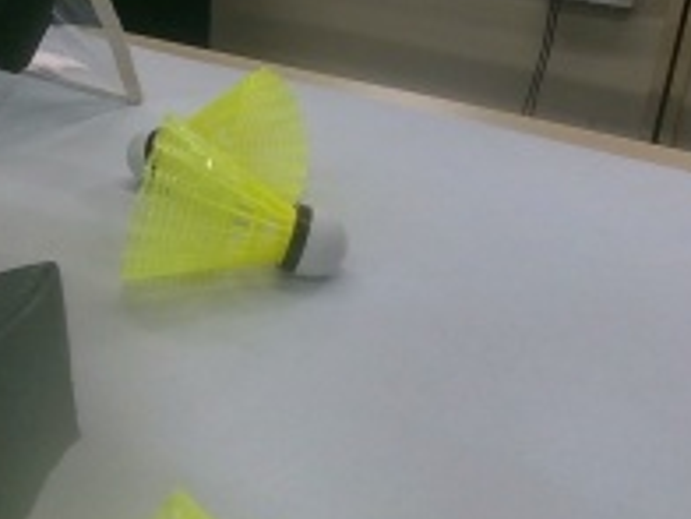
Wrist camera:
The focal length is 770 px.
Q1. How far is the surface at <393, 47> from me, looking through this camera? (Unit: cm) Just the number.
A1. 168.3

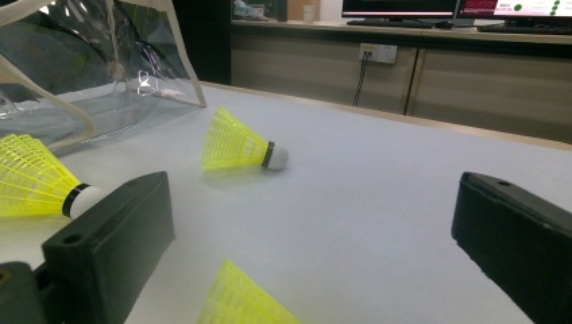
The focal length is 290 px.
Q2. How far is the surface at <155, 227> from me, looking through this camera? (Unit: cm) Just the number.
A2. 7.5

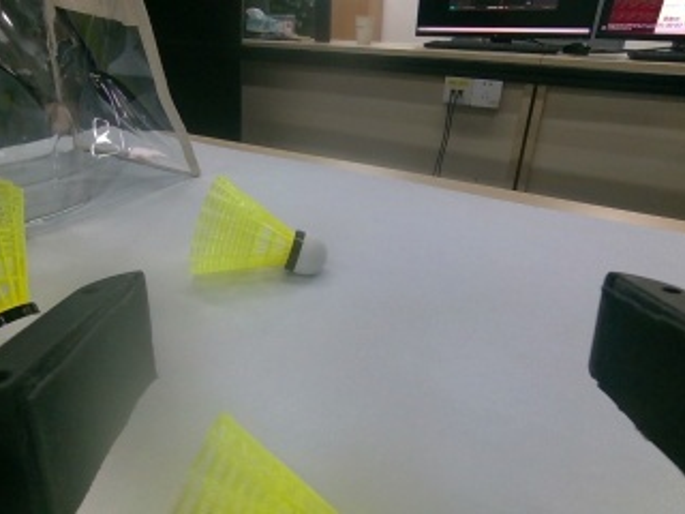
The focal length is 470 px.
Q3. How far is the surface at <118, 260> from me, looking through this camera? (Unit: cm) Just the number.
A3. 30.3

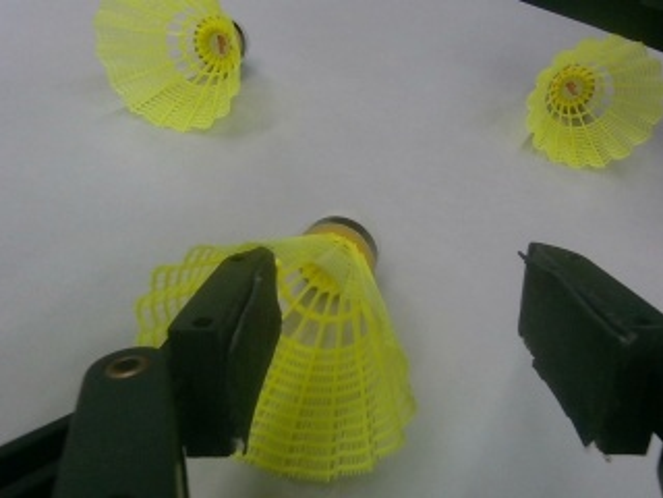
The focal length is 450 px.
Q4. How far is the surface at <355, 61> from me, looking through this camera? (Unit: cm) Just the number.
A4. 28.7

